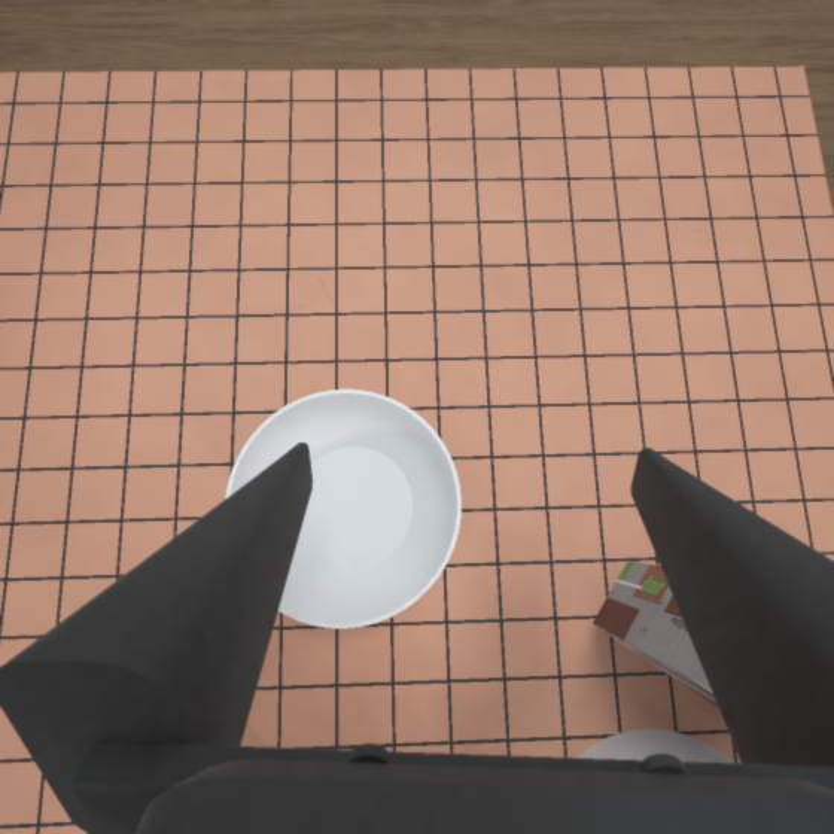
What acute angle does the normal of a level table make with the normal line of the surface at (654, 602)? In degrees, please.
90 degrees
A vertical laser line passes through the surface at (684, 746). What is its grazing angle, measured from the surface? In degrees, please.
0 degrees
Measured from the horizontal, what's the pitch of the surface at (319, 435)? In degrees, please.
50 degrees
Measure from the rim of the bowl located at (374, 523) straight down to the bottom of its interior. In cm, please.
4cm
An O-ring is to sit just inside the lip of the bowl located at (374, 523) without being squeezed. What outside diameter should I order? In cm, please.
10cm
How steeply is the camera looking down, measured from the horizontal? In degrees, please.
79 degrees
